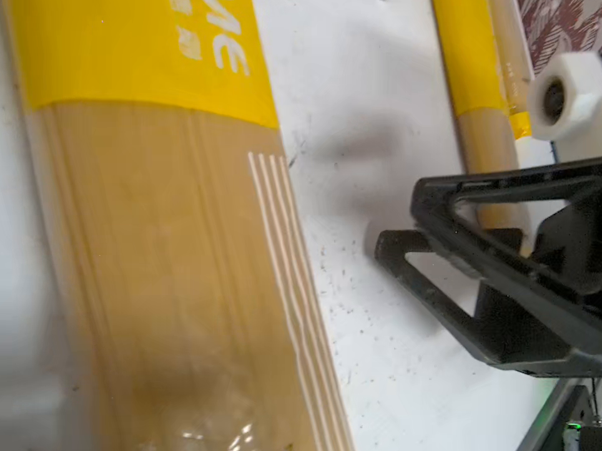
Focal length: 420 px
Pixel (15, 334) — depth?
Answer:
About 10.9 centimeters from the camera.
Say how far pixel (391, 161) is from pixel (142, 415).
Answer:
About 19.5 centimeters apart.
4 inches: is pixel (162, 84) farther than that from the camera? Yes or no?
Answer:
yes
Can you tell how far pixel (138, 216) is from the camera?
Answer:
Around 11.6 centimeters.
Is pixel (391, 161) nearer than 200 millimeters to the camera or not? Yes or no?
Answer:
no
